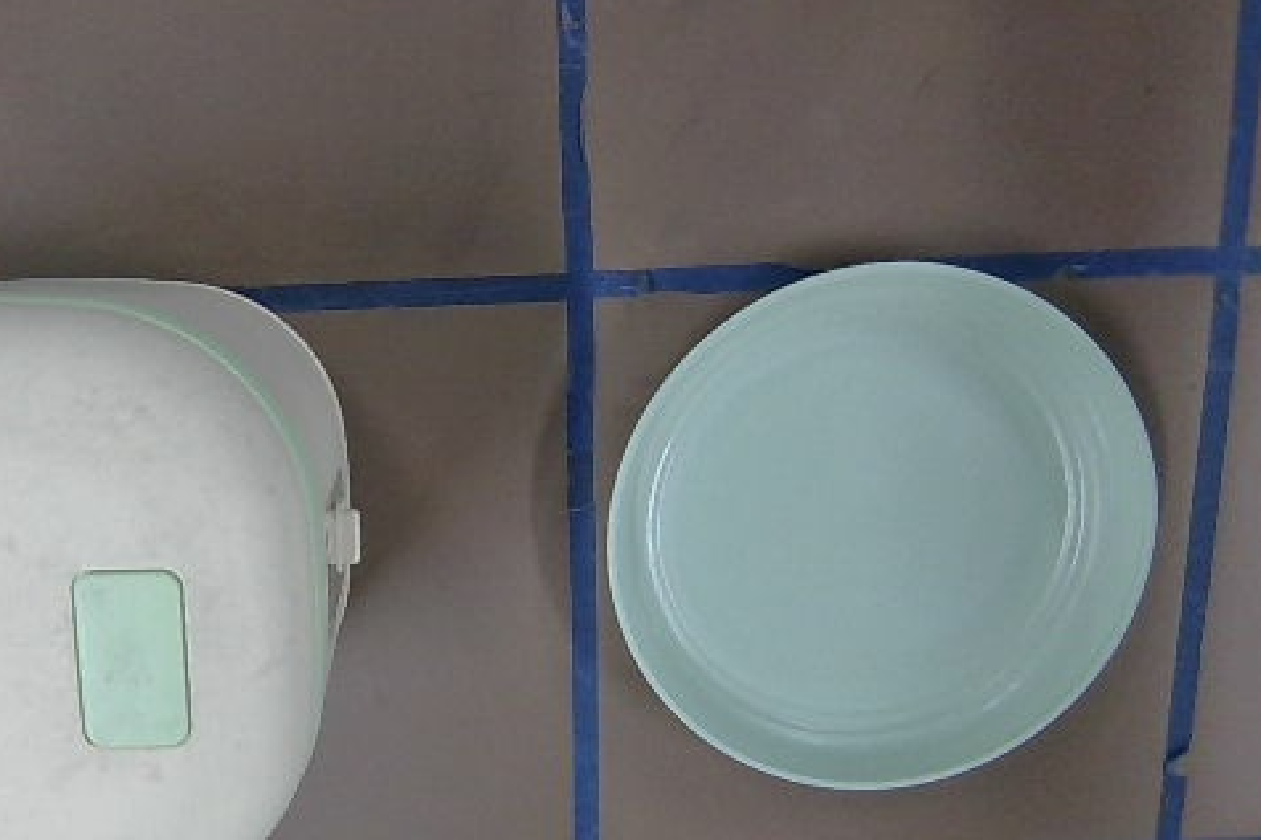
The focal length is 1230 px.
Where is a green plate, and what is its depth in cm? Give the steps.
Pixel: (880, 539)
Endpoints: (686, 723), (1079, 329)
Span in the image = sqrt((1079 - 686)**2 + (723 - 329)**2) = 556 px
Real span ~ 20.2 cm
Distance = focal length * real span / span in the image = 1230 * 20.2 / 556 = 44.7 cm
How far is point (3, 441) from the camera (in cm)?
28.4
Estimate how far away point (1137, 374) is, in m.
0.46
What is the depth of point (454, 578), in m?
0.48
